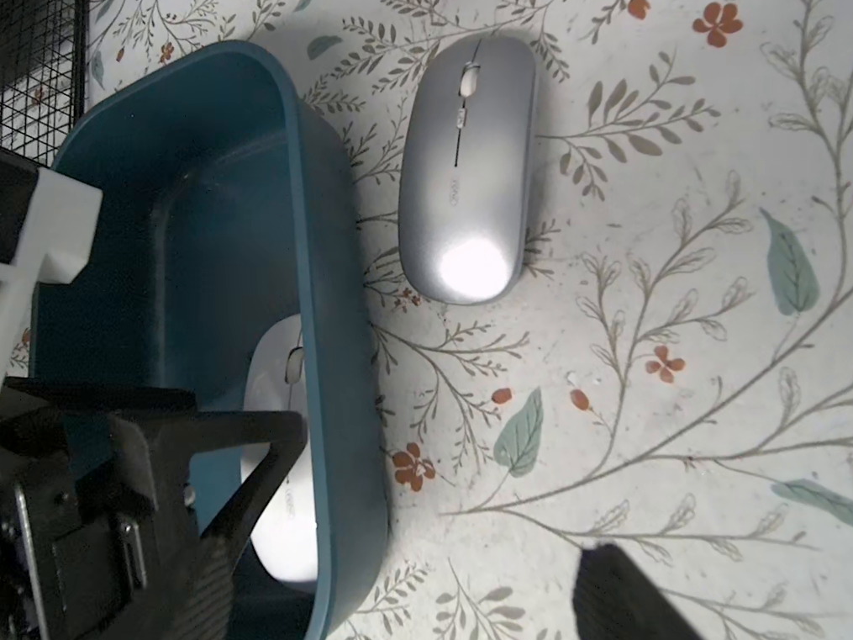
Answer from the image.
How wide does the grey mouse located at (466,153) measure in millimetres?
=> About 54 mm, judging by the image.
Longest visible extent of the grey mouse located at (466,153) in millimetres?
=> I'd put the grey mouse located at (466,153) at 111 mm.
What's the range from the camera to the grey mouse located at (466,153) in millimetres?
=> Roughly 233 mm from the viewpoint.
